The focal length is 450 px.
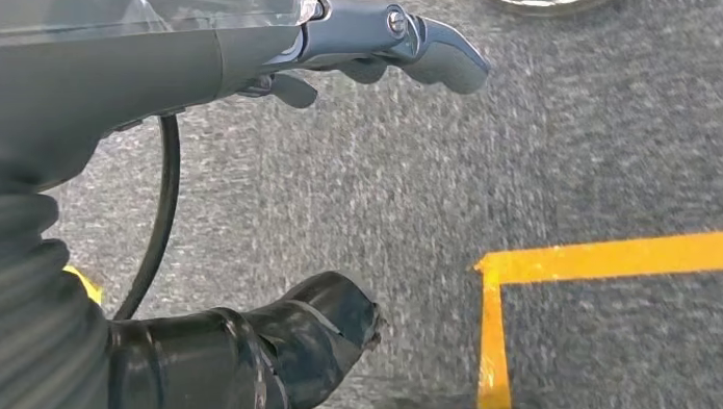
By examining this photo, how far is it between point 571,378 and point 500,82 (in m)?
0.416

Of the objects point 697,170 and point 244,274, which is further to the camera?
point 244,274

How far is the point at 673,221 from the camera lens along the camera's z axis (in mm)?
557

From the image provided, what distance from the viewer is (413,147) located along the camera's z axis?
698 millimetres

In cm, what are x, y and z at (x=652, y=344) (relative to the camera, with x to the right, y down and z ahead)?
(35.2, 17.0, 54.6)

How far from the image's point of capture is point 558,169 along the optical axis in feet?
2.020

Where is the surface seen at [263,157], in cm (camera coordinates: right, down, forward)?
(-17.4, -8.4, 79.4)

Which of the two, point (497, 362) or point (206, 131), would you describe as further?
point (206, 131)

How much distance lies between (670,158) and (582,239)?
0.496 ft

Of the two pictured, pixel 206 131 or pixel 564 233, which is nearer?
pixel 564 233

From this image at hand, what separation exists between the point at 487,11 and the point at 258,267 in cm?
55.7

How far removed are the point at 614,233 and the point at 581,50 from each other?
26.4 centimetres

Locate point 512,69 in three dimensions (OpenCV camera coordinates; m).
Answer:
(0.226, -0.203, 0.661)

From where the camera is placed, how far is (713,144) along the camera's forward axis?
553mm

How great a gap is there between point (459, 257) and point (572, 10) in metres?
0.400

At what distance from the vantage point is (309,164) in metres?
0.759

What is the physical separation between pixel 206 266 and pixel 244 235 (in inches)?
3.66

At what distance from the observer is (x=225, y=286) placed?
777mm

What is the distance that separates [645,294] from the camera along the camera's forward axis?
55.6 cm

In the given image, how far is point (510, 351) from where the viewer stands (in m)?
0.601

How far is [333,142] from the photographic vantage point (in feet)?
2.461
